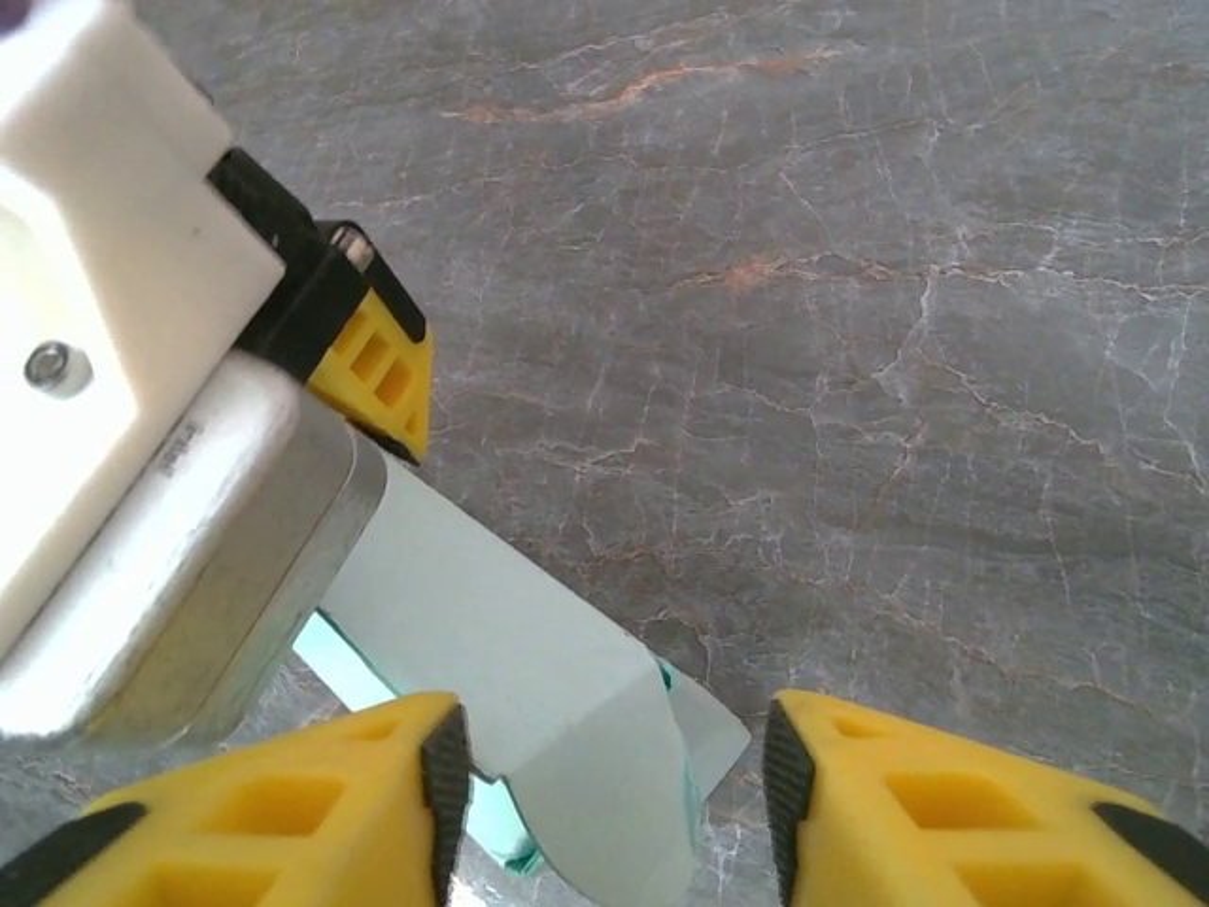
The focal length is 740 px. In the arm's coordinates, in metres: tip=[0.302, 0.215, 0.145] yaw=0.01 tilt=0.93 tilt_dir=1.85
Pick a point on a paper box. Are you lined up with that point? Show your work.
Paper box: pixel (510, 643)
Spot straight below the gripper: (679, 738)
Gap right in the image: about -0.024 m
Gap up in the image: about 0.015 m
Image right, in the arm's axes = (cos(yaw), sin(yaw)) = (cos(0.01), sin(0.01)) = (1.000, 0.010)
Image up, in the arm's axes = (-sin(yaw), cos(yaw)) = (-0.010, 1.000)
Move = gap right * image right + gap up * image up = -0.024 * (1.000, 0.010) + 0.015 * (-0.010, 1.000) = (-0.024, 0.015) m
Target = tip + move = (0.302, 0.215) + (-0.024, 0.015) = (0.278, 0.230) m
Length of the move = sqrt((-0.024)^2 + 0.015^2) = 0.028 m
Lined up (within 0.02 m)? 0.028 >= 0.02, so no
